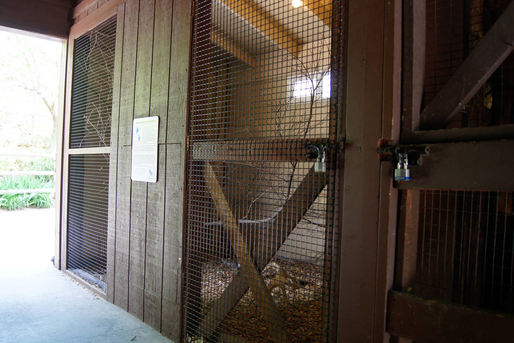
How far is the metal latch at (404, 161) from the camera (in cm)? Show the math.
Edges: (377, 150), (428, 150)
Physical size ≈ 15.7 cm
Size in pixels = 428 − 377 = 51 px
Focal length ≈ 390 px
Distance = focal length × physical size / size in pixels = 390 × 15.7 / 51 = 120.1 cm
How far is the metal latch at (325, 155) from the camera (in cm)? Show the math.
Edges: (303, 146), (343, 146)
Physical size ≈ 14.3 cm
Size in pixels = 343 − 303 = 40 px
Distance = focal length × physical size / size in pixels = 390 × 14.3 / 40 = 139.4 cm
